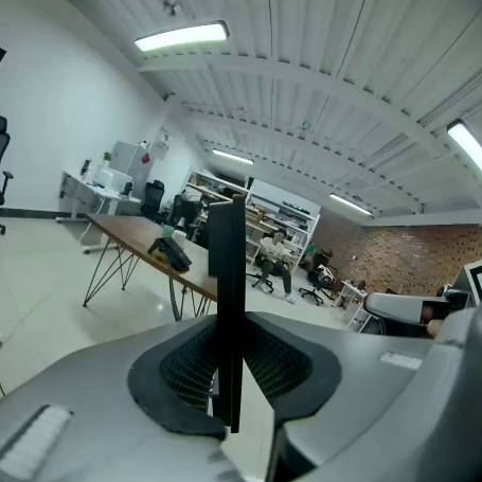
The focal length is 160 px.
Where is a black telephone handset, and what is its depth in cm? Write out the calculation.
Pixel: (180, 263)
Edge pixels: (153, 242), (190, 265)
Span in pixels = √((190 - 153)² + (265 - 242)²) = 44 px
Real span ≈ 19.1 cm
Depth = focal length × real span / span in pixels = 160 × 19.1 / 44 = 69.5 cm
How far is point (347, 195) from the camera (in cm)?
324.6
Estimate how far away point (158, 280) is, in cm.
161.3
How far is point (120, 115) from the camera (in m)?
1.87
